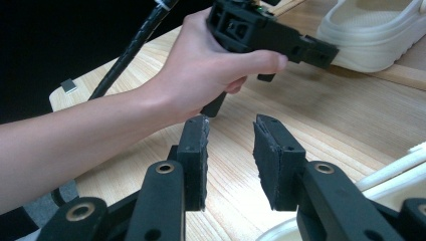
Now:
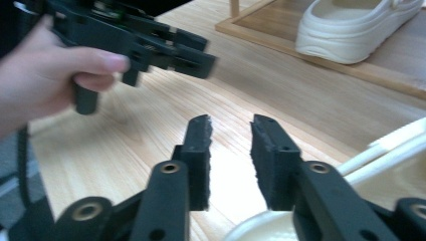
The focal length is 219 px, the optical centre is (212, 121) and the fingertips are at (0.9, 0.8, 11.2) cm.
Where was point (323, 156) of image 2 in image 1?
[353, 162]
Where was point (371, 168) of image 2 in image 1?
[412, 174]
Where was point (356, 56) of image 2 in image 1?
[380, 65]
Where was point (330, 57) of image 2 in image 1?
[350, 66]
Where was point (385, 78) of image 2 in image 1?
[420, 81]
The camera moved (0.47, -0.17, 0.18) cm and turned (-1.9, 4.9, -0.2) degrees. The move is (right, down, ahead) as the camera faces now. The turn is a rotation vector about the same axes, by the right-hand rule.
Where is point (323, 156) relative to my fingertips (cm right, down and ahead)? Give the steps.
Same point in image 1: (353, 162)
Lens distortion: small
Without the rotation = (353, 162) rotated by (1.9, -4.9, 0.2) degrees = (327, 153)
Parallax in x = 327 − 323 = 4 px, too small to triangulate
Estimated depth ≈ 19.5 cm
Right of the camera = (x − centre x) × depth ÷ focal length = (323 − 212) × 19.5 ÷ 219 = 9.9 cm
Down from the camera = (y − centre y) × depth ÷ focal length = (156 − 121) × 19.5 ÷ 219 = 3.1 cm
From the fingertips = (right, down, depth) − fingertips = (9.9, 3.1, 19.5) − (0.9, 0.8, 11.2) = (9.0, 2.3, 8.3) cm
Would the fingertips close on that exact spot? no
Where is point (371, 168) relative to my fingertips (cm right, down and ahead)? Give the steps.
Same point in image 1: (412, 174)
Lens distortion: small
Without the rotation = (412, 174) rotated by (1.9, -4.9, 0.2) degrees = (379, 164)
Parallax in x = 379 − 371 = 8 px, too small to triangulate
Estimated depth ≈ 10.7 cm
Right of the camera = (x − centre x) × depth ÷ focal length = (371 − 212) × 10.7 ÷ 219 = 7.8 cm
Down from the camera = (y − centre y) × depth ÷ focal length = (168 − 121) × 10.7 ÷ 219 = 2.3 cm
From the fingertips = (right, down, depth) − fingertips = (7.8, 2.3, 10.7) − (0.9, 0.8, 11.2) = (6.9, 1.5, -0.5) cm
Would the fingertips close on that exact spot? no
